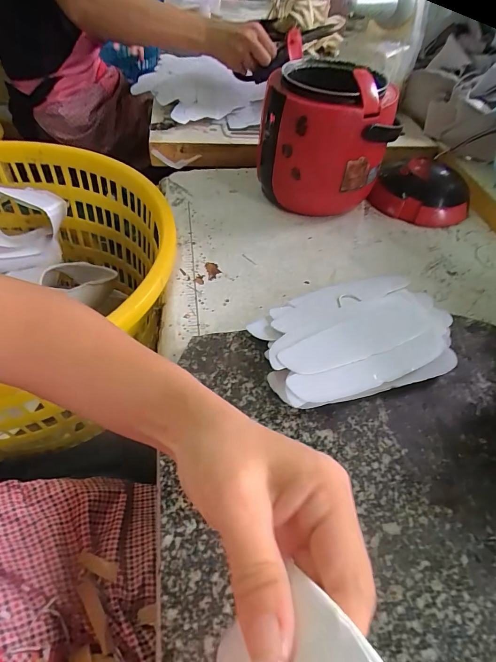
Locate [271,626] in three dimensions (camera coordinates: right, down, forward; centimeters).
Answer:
(0.7, 9.3, 11.1)

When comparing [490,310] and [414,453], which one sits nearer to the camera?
[414,453]

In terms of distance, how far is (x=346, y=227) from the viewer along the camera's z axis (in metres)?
0.54

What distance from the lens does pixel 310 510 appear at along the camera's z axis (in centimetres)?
13.3

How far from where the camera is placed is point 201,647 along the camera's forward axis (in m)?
0.22

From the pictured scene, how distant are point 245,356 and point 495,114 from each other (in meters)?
0.59

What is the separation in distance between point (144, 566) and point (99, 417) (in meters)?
0.21

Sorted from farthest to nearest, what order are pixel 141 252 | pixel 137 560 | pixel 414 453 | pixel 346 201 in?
1. pixel 141 252
2. pixel 346 201
3. pixel 137 560
4. pixel 414 453

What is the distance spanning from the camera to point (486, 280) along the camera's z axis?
0.48 metres

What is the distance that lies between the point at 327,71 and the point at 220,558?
64.0 cm

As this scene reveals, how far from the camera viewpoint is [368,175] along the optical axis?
0.50m

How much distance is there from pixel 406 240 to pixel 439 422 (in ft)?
0.99

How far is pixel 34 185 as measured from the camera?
609 mm

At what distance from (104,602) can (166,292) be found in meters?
0.32

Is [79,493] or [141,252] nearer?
[79,493]

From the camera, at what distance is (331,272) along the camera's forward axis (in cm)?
47.1

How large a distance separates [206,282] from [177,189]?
22.1cm

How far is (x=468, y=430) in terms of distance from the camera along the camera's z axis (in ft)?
1.05

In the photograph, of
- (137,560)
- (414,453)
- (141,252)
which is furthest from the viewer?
(141,252)

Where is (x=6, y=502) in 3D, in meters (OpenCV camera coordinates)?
(-0.235, 0.167, 0.346)

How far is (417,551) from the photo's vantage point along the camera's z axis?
10.25 inches

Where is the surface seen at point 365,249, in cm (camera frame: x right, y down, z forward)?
(16.7, -11.5, 50.5)

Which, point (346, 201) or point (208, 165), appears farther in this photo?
point (208, 165)
